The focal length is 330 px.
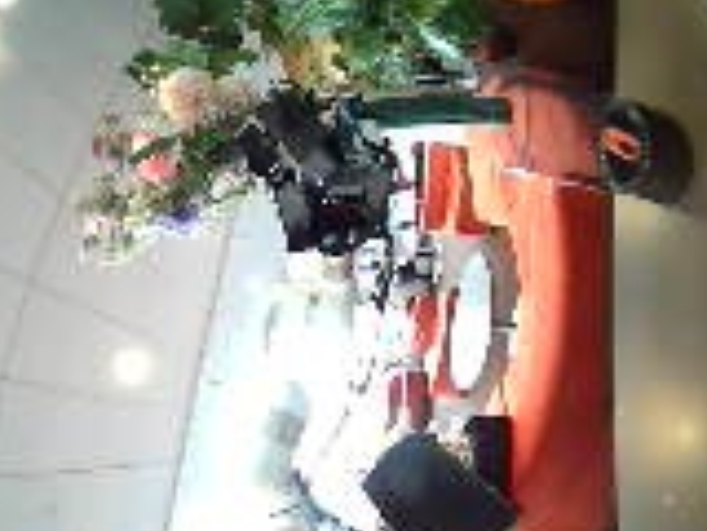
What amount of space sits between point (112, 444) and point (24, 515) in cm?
85.2

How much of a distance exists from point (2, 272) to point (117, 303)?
2.990 ft

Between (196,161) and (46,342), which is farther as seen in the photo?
(46,342)

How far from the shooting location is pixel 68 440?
1307mm

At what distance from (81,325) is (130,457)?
120.4 cm

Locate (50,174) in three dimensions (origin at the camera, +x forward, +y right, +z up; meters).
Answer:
(1.346, -1.594, 0.618)

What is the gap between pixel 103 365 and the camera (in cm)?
170.3

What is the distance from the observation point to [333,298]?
20.63 inches

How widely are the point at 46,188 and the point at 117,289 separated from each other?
865 millimetres

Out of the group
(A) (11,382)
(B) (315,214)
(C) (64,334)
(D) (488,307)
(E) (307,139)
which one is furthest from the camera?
(D) (488,307)

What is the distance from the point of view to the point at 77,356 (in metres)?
1.479

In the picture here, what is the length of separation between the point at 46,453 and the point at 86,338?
777mm

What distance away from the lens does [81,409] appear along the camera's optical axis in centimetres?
145.4

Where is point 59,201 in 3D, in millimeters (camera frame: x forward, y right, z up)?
(1413, -1596, 465)

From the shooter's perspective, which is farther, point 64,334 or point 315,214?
point 64,334

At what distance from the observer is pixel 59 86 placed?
1.373m

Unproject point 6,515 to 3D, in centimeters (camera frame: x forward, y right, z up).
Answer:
(74.0, -170.2, -127.6)

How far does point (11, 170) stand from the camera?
3.537 feet

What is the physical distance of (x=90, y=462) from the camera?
1452 mm

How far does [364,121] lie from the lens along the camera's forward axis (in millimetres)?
360

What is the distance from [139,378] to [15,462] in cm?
118.6

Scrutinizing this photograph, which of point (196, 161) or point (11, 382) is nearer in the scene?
point (196, 161)

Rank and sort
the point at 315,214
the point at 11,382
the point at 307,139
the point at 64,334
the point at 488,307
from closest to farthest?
the point at 307,139 < the point at 315,214 < the point at 11,382 < the point at 64,334 < the point at 488,307
